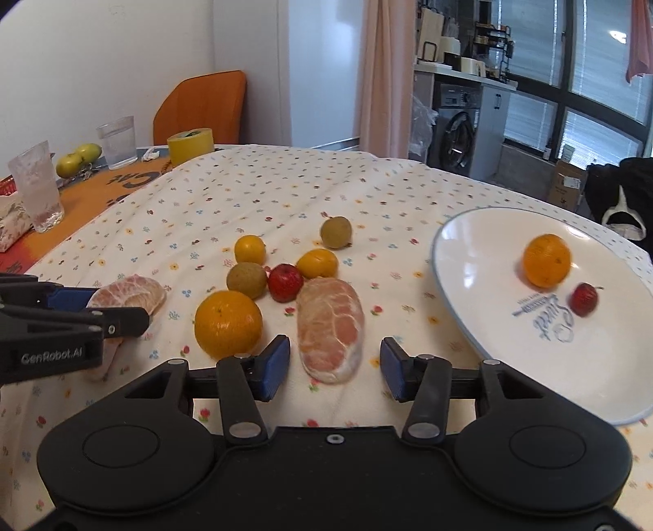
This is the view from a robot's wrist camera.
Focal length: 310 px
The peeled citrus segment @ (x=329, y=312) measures 3.3 centimetres across.
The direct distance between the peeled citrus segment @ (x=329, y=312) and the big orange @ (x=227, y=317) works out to 5.3 centimetres.
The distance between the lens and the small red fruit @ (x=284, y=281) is 19.2 centimetres.
